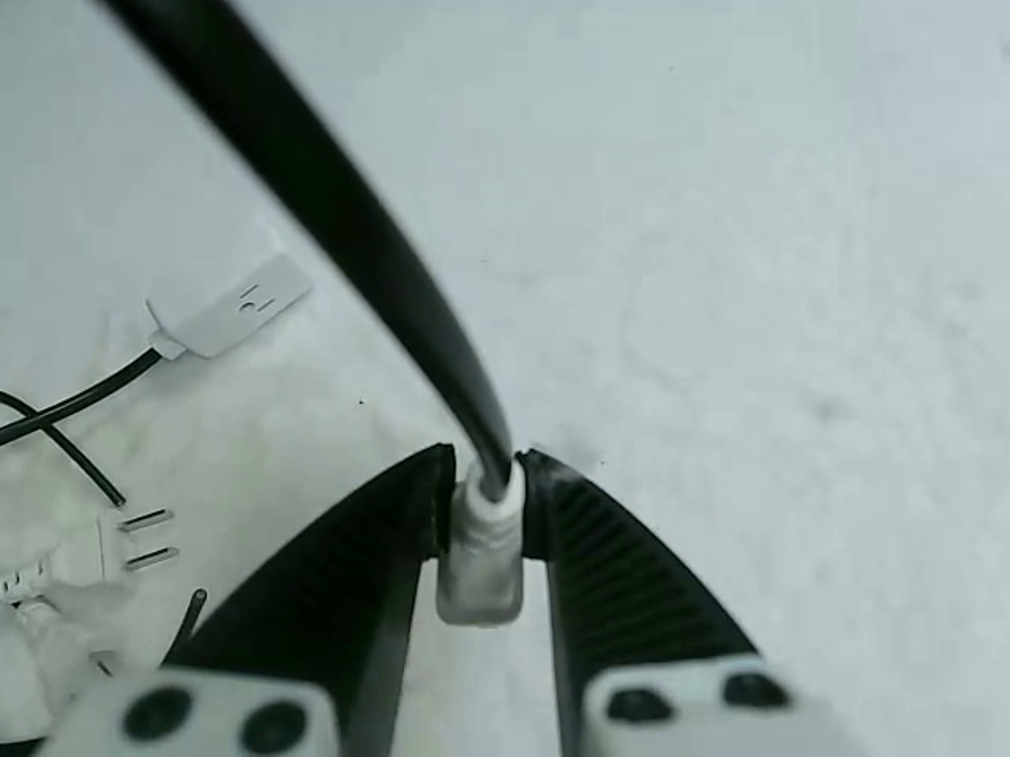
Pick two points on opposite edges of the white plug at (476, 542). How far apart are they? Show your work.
Physical size ≈ 1.2 cm
Endpoints: (451, 542), (522, 543)
Apparent size = √((522 - 451)² + (543 - 542)²) = 71 px
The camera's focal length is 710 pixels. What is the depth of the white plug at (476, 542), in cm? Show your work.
Depth = focal length · physical size / apparent size = 710 · 1.2 / 71 = 12.0 cm
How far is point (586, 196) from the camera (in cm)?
25.7
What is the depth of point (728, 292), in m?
0.229
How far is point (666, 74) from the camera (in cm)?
27.5
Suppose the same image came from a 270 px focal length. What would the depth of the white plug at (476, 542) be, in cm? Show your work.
Depth = focal length · physical size / apparent size = 270 · 1.2 / 71 = 4.6 cm
